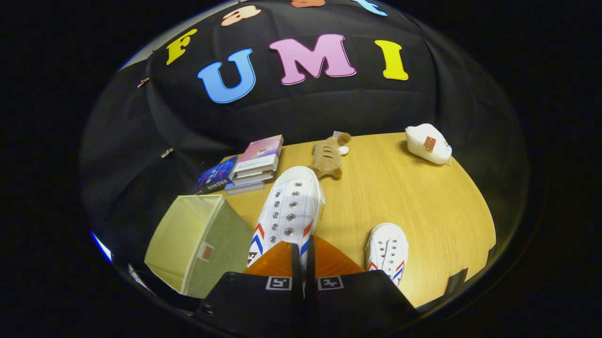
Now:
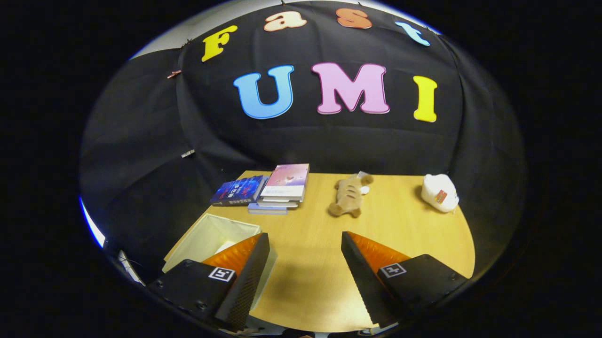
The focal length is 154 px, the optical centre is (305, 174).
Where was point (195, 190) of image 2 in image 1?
[180, 188]
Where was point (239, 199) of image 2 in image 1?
[216, 182]
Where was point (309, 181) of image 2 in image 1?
[284, 152]
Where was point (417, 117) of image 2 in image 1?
[388, 76]
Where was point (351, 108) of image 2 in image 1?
[315, 75]
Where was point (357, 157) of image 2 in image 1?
[333, 123]
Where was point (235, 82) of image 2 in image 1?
[199, 75]
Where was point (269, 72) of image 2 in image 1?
[229, 58]
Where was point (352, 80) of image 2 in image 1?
[312, 49]
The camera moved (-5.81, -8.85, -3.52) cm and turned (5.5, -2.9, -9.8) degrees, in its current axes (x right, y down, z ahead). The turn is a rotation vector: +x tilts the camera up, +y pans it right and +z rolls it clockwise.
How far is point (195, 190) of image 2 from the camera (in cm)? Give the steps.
In image 1: (180, 188)
Lens distortion: too large to triangulate
Depth by eye ≈ 87.3 cm
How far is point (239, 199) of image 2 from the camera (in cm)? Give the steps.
In image 1: (216, 182)
Lens distortion: too large to triangulate
Depth by eye ≈ 59.1 cm
